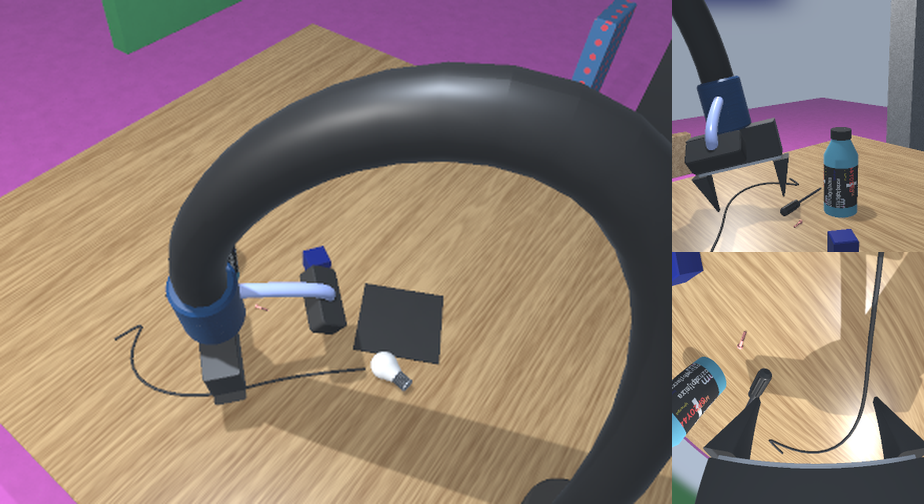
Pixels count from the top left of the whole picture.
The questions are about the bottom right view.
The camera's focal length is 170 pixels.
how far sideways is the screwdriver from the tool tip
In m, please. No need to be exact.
left 0.05
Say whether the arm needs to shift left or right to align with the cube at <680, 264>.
left
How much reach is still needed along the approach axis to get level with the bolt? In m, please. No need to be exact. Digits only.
0.03
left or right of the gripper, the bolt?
left
